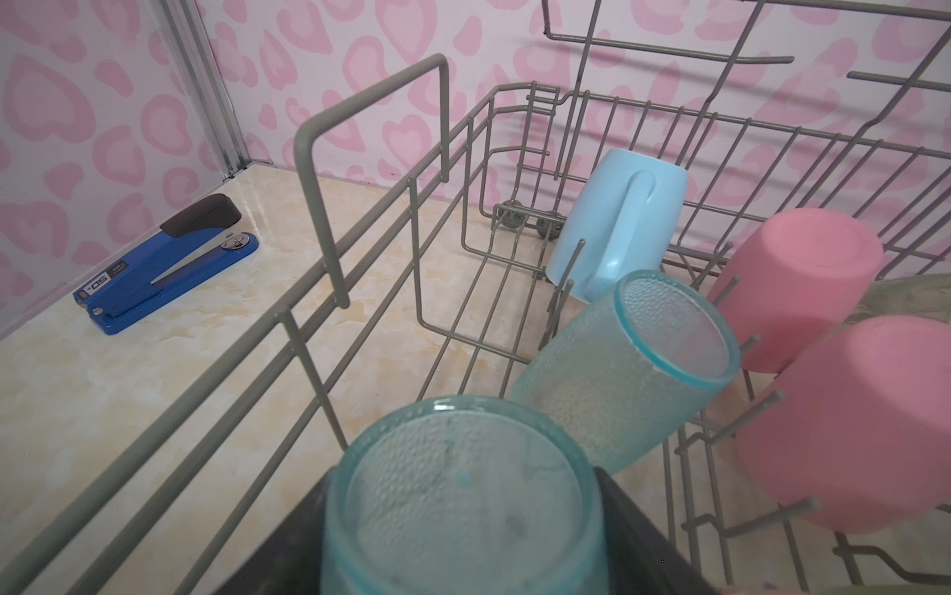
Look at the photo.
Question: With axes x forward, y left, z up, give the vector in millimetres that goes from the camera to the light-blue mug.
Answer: (228, -106, 52)

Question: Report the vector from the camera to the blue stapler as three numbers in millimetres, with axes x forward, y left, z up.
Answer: (313, 276, 35)

